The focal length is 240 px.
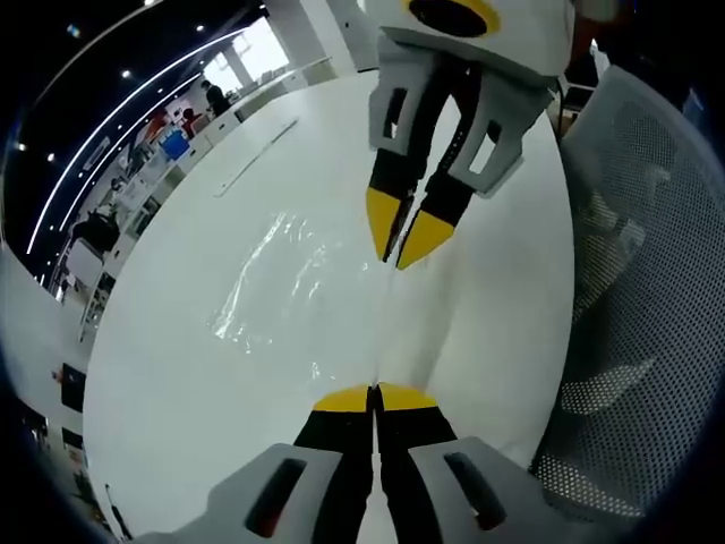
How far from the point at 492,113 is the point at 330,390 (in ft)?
0.648

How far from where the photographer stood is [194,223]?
409 mm

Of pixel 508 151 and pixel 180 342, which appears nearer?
pixel 508 151

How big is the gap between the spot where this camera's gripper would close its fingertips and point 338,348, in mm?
61

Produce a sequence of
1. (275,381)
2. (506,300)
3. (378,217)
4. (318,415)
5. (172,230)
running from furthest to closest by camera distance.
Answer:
(172,230) > (275,381) > (506,300) > (378,217) > (318,415)

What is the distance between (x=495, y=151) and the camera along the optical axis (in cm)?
8.6

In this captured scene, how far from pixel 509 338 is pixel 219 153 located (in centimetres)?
98.3

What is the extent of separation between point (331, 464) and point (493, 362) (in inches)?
5.23

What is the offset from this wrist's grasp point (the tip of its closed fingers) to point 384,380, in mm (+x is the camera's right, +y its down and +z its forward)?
(14, 25, 33)

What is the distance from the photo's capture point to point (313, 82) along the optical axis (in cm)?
271.3

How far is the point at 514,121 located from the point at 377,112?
0.066 meters

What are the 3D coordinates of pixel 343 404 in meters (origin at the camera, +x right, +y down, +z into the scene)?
(-0.010, 0.052, 0.085)

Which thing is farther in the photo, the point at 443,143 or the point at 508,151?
the point at 443,143

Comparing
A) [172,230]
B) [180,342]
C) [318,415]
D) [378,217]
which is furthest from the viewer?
[172,230]

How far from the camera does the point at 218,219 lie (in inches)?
14.46

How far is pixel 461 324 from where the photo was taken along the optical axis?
162 millimetres

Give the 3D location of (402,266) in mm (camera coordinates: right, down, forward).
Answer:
(21, -4, 148)

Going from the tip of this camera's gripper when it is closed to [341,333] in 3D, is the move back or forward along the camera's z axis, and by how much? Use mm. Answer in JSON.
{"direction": "forward", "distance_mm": 62}

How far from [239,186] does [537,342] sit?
51.8cm

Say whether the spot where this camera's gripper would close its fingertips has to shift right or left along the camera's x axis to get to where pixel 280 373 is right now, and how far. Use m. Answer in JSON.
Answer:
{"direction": "left", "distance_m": 0.073}

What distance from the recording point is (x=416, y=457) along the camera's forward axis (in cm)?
5.1

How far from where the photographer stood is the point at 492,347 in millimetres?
146

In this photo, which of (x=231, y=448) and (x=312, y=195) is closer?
(x=231, y=448)

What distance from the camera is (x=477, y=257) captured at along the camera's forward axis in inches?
7.29

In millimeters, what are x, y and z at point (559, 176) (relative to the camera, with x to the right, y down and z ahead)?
(225, -114, 200)

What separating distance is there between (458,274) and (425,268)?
2.8 cm

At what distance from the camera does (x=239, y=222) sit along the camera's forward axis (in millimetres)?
330
